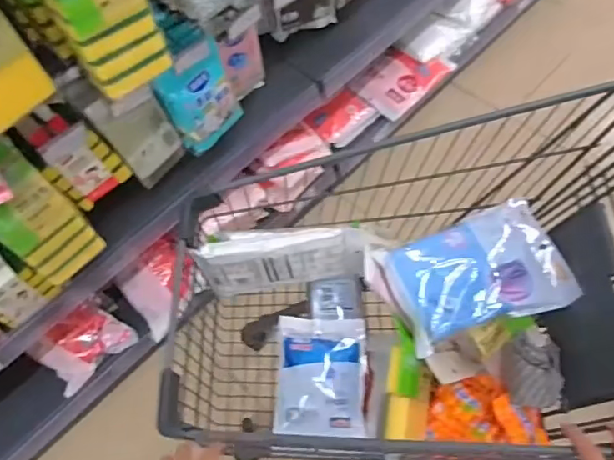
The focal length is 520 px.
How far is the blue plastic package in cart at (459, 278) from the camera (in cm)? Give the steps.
Opposite edges: (388, 302), (552, 241)
Actual span ~ 26.7 cm
Apparent span = sqrt((552 - 388)**2 + (302 - 241)**2) = 175 px
Distance from the camera = focal length * actual span / apparent span = 520 * 26.7 / 175 = 79.3 cm
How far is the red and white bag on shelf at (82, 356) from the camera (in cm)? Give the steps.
Opposite edges: (63, 394), (136, 332)
Actual span ~ 21.1 cm
Apparent span = sqrt((136 - 63)**2 + (394 - 332)**2) = 96 px
Distance from the camera = focal length * actual span / apparent span = 520 * 21.1 / 96 = 114.3 cm
